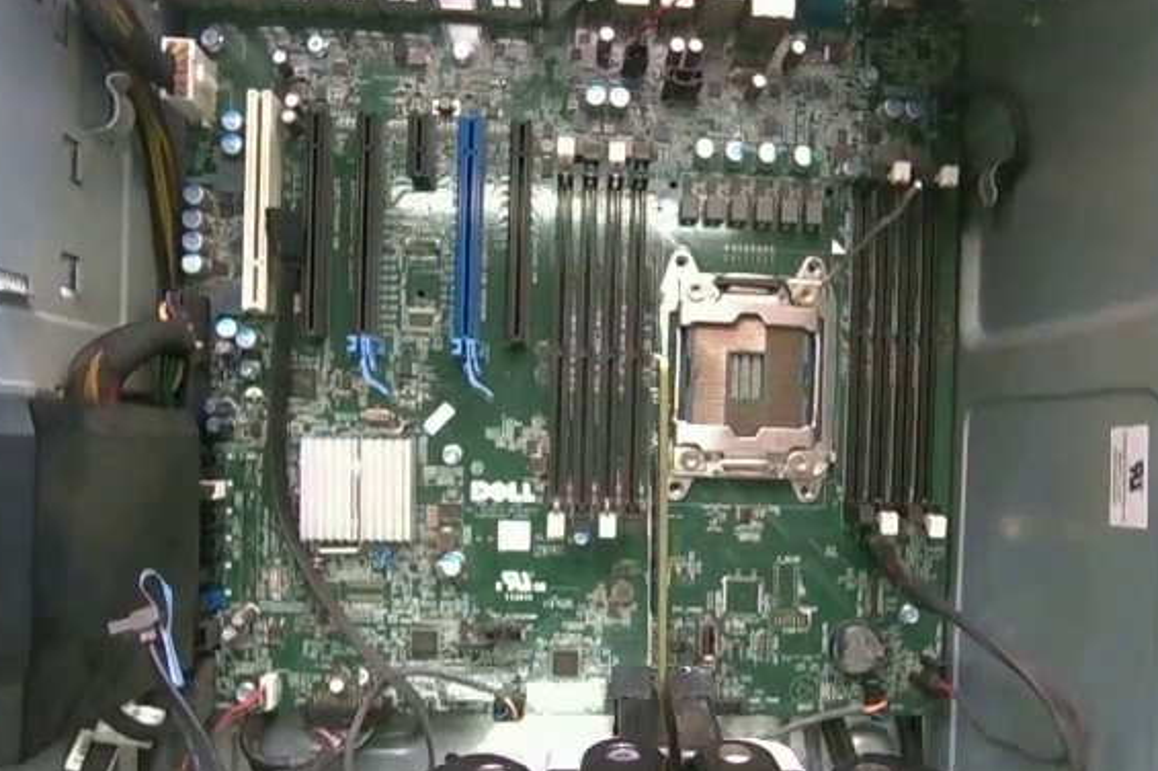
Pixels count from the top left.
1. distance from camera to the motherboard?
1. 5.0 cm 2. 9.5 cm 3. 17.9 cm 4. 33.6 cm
4.
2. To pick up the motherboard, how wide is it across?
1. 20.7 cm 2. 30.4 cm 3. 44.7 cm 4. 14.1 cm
2.
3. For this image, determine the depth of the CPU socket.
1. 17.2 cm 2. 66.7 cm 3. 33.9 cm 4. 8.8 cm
3.
